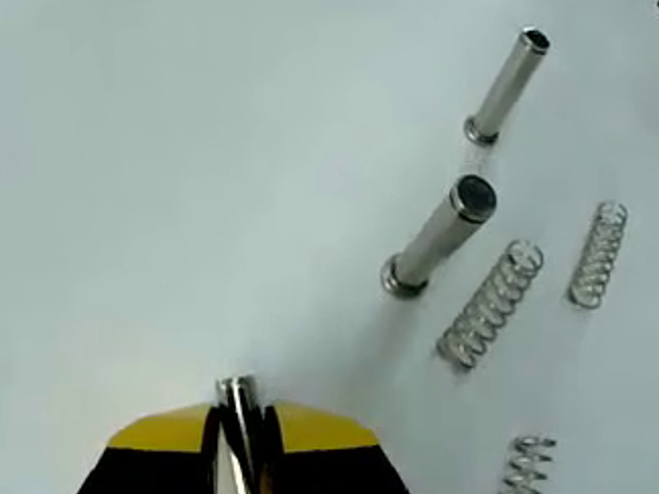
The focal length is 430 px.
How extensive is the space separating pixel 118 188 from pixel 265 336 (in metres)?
0.077

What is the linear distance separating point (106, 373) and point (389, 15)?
212 millimetres

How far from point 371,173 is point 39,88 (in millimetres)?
155

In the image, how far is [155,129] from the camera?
156 millimetres

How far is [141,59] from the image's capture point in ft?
0.558

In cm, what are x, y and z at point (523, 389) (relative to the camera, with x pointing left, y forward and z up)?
(-7.2, 13.9, -5.1)

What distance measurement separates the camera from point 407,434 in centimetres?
12.8

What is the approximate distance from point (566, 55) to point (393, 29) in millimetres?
120

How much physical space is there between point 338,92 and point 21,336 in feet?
0.517

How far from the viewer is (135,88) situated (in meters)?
0.163

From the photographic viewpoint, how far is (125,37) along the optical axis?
0.175m

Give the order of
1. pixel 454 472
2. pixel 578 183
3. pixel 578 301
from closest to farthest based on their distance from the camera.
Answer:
pixel 454 472, pixel 578 301, pixel 578 183

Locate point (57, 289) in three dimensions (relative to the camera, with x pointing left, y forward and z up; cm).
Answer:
(9.1, 12.6, -1.6)

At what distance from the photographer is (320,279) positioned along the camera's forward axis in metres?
0.143

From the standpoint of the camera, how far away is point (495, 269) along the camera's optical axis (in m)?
0.151

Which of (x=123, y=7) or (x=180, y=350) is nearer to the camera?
(x=180, y=350)

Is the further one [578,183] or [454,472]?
[578,183]

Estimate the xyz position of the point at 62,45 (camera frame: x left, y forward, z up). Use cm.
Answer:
(13.0, 16.9, 10.3)

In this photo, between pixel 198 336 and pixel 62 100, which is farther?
pixel 62 100

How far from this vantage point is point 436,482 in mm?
123

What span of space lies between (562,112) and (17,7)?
0.319 meters

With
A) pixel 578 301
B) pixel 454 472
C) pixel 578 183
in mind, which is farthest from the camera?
pixel 578 183

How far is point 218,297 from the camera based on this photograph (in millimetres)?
135
